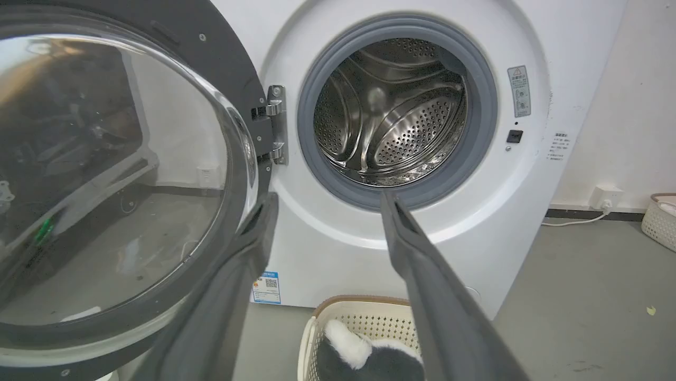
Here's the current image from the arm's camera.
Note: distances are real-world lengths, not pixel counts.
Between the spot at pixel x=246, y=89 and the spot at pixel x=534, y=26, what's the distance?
41.3cm
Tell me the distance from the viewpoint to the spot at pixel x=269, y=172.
44.0cm
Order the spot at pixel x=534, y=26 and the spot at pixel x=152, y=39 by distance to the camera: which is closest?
the spot at pixel x=152, y=39
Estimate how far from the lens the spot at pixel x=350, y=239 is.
54.3cm
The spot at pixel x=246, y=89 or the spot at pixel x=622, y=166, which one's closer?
the spot at pixel x=246, y=89
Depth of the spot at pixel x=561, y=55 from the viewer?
35.7cm
